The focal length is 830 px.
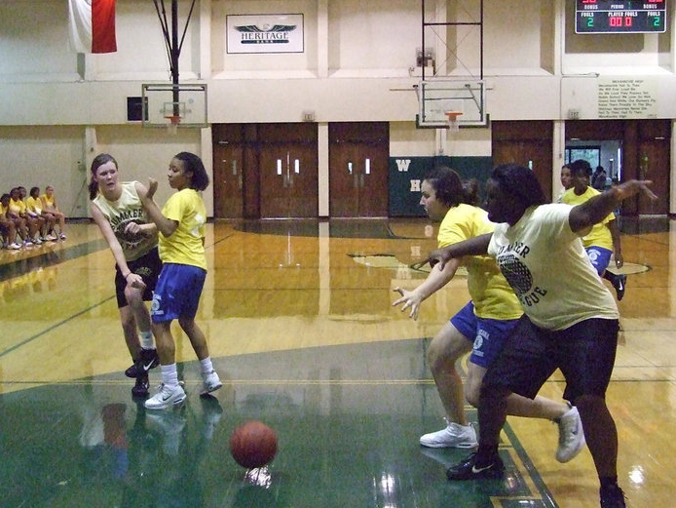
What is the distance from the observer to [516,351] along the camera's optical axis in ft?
12.6

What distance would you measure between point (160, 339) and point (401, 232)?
15067 millimetres

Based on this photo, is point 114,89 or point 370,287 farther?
point 114,89

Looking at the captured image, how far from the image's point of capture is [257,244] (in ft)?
58.7

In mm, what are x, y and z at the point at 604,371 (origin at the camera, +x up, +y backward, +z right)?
(-511, -3628, 1156)

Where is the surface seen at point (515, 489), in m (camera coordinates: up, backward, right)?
(-1.16, -4.09, 0.87)

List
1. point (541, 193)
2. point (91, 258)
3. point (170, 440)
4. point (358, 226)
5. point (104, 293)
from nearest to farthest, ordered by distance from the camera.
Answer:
1. point (541, 193)
2. point (170, 440)
3. point (104, 293)
4. point (91, 258)
5. point (358, 226)

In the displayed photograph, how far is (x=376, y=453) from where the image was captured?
15.3 feet

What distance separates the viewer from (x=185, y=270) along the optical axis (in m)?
5.57

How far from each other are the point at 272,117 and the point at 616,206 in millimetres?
22230

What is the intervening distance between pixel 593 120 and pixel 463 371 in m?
20.5

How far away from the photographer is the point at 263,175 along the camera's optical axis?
25.9 metres

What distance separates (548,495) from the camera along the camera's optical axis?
4022 mm

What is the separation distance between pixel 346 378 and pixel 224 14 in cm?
2070

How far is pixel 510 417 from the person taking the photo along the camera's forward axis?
213 inches

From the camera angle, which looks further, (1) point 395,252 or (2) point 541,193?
(1) point 395,252

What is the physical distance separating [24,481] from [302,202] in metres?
22.0

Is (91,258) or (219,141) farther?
(219,141)

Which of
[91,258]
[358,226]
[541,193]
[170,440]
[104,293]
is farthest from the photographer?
[358,226]

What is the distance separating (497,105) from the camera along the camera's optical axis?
2477cm

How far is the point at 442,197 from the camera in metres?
4.60

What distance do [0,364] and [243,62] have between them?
19.5 m

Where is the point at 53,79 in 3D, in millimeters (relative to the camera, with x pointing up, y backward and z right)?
(5316, -25315, -8687)
